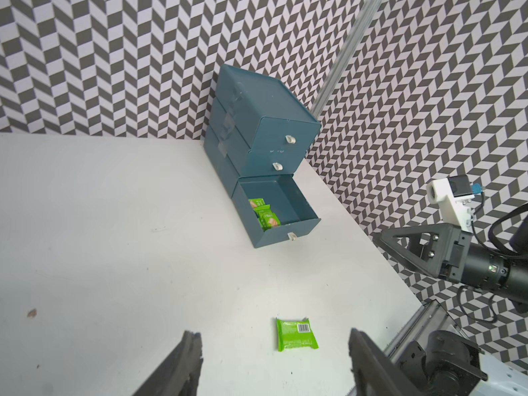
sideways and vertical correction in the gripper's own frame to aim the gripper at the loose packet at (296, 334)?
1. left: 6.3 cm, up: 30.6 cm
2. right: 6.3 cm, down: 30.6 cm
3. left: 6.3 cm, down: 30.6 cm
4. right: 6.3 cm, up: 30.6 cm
2.
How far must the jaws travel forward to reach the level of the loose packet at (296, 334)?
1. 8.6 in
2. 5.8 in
1.
